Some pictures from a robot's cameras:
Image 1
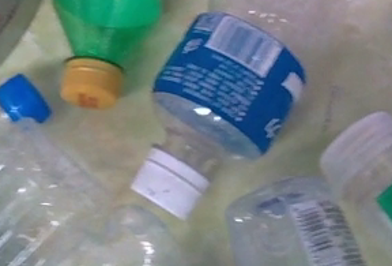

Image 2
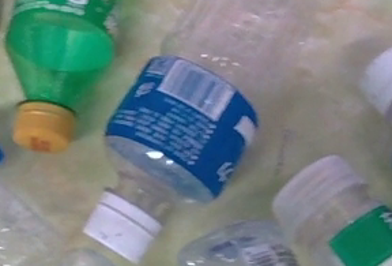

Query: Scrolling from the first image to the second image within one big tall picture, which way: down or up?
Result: up
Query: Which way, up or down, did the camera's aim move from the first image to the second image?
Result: up
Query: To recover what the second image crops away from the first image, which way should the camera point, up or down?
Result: down
